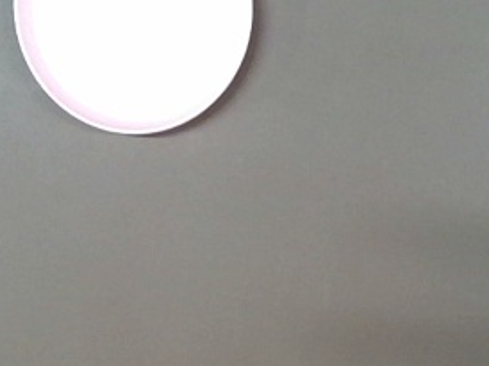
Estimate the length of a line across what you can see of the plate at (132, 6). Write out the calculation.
True size ≈ 19.7 cm
Edge pixels: (15, 6), (252, 6)
Apparent size = 252 − 15 = 237 px
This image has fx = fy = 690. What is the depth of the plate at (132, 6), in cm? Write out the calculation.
Depth = focal length × true size / apparent size = 690 × 19.7 / 237 = 57.4 cm
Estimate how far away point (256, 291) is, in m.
0.641
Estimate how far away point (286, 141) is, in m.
0.608
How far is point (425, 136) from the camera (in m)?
0.601
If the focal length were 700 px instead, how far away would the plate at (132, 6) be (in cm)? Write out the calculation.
Depth = focal length × true size / apparent size = 700 × 19.7 / 237 = 58.2 cm
